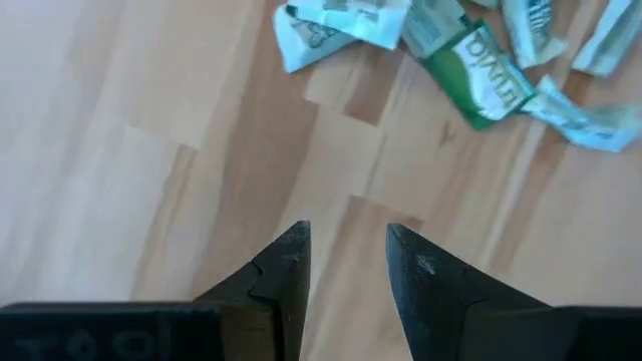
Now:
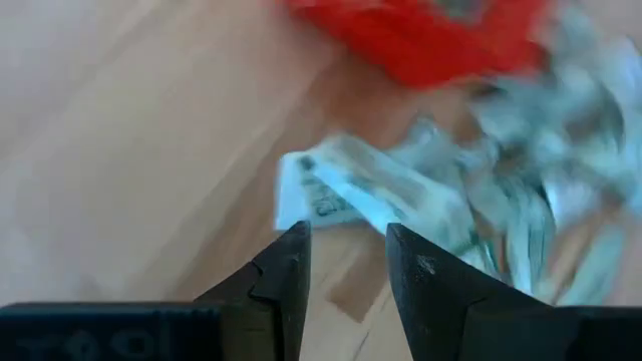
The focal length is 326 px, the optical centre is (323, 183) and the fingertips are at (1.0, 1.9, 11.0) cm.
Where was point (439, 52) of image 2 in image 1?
out of view
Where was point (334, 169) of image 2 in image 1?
[314, 3]
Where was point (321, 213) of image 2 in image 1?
[314, 45]
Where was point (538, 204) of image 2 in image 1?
out of view
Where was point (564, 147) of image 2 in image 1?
out of view
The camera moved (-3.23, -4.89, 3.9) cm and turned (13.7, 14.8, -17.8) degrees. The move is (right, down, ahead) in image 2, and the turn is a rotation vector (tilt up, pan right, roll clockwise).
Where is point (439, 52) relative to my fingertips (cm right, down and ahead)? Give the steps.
In image 1: out of view, so can't triangulate
Depth ≈ 14.7 cm
Right of the camera = (x - centre x) × depth / focal length = (439 - 323) × 14.7 / 326 = 5.2 cm
Down from the camera = (y - centre y) × depth / focal length = (52 - 183) × 14.7 / 326 = -5.9 cm
Offset = (right, down, depth) - fingertips = (5.2, -5.9, 14.7) - (1.0, 1.9, 11.0) = (4.2, -7.8, 3.7) cm
Is that point where the fingertips would close? no
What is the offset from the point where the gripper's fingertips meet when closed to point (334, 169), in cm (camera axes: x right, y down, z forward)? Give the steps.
In image 1: (314, 3)
Lens distortion: small
Corrected for the turn = (314, 3) rotated by (-13.7, -14.8, 17.8) degrees = (274, 84)
Parallax in y = 84 - 169 = -85 px
Pixels from centre = 84 - 183 = -99 px
Depth = (focal length × move down - pixels from centre × move ahead) / parallax = (326 × (-4.89) - (-99) × 3.9) / (-85) = (-1594.14 - (-386.1)) / (-85) = -1208.04 / (-85) = 14.2 cm
Right of the camera = (x - centre x) × depth / focal length = (334 - 323) × 14.2 / 326 = 0.5 cm
Down from the camera = (y - centre y) × depth / focal length = (169 - 183) × 14.2 / 326 = -0.6 cm
Offset = (right, down, depth) - fingertips = (0.5, -0.6, 14.2) - (1.0, 1.9, 11.0) = (-0.5, -2.5, 3.2) cm
Is that point where the fingertips would close? no
